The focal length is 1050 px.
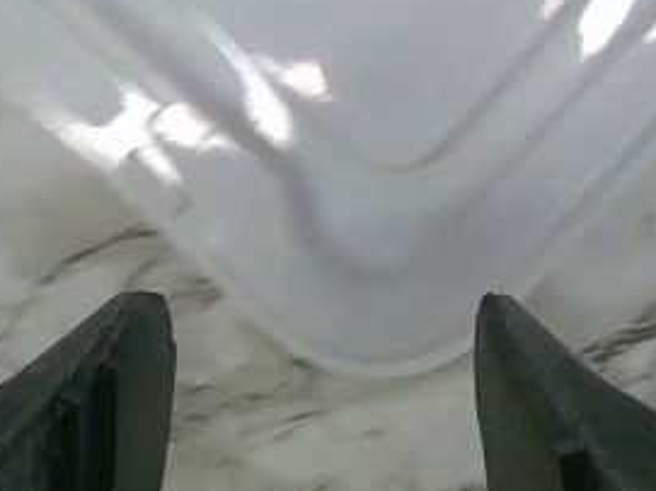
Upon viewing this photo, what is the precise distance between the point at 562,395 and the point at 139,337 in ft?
0.17

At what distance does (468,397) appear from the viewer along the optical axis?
9.08 inches

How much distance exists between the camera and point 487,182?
0.21 metres

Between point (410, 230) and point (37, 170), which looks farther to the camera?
point (37, 170)

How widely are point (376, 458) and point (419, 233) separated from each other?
0.180 feet

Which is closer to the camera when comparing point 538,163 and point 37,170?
point 538,163

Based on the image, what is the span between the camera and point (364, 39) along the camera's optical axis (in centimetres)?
20.8

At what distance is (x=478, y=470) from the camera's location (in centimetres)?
23.3

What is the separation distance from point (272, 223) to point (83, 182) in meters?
0.05

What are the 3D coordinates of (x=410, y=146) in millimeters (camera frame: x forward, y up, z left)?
(210, 20, -17)

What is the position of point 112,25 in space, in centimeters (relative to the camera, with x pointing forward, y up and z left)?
(21.6, 4.6, 4.4)

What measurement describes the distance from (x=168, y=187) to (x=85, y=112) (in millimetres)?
24

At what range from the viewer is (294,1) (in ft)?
0.68

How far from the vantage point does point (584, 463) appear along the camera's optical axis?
0.09 metres

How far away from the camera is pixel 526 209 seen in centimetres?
21.1

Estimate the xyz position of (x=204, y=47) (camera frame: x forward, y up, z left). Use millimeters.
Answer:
(214, 41, 25)

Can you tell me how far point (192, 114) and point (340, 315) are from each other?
0.168 feet

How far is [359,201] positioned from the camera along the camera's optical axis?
21.6cm

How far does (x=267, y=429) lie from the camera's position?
23.9 centimetres

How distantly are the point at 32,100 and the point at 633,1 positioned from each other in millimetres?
126
